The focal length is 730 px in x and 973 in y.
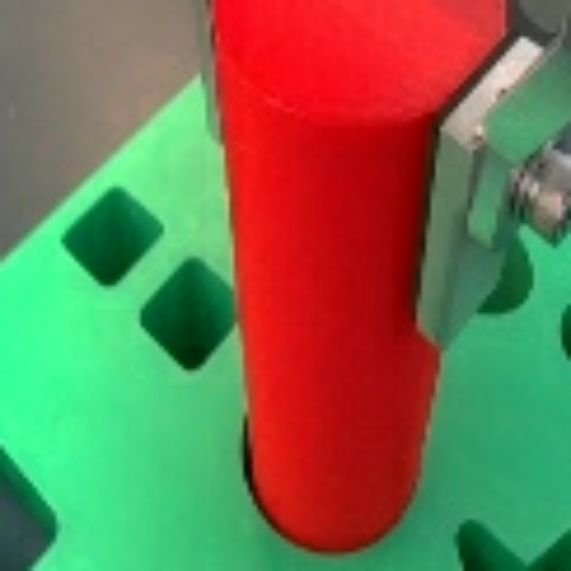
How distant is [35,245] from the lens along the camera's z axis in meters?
0.249

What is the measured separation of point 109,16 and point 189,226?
17.4 centimetres

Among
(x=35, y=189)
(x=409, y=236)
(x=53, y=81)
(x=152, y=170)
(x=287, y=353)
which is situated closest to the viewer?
(x=409, y=236)

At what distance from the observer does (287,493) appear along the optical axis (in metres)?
0.182

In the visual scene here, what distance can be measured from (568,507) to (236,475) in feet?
0.307

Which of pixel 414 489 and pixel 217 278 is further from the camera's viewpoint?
pixel 217 278

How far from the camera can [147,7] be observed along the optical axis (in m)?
0.393

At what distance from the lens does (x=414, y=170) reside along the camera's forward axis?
0.117 meters

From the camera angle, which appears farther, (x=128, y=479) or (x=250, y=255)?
(x=128, y=479)

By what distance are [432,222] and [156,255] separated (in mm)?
142

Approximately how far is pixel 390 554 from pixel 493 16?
0.115m

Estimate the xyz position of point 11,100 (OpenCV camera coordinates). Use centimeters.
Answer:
(-13.1, -6.6, 35.8)

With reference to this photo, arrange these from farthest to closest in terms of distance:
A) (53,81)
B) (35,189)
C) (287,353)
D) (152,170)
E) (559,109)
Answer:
(53,81) → (35,189) → (152,170) → (287,353) → (559,109)

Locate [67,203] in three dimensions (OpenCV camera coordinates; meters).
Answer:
(-0.076, -0.021, 0.257)

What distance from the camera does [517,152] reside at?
104mm

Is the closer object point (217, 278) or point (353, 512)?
point (353, 512)

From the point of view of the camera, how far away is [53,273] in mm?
242

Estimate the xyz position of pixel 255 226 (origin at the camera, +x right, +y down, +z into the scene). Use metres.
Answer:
(-0.005, -0.008, 0.132)

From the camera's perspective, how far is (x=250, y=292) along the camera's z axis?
0.482 feet

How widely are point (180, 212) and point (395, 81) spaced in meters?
0.152

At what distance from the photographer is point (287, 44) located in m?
0.116

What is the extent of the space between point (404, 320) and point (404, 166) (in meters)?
0.032

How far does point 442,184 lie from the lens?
0.114 m
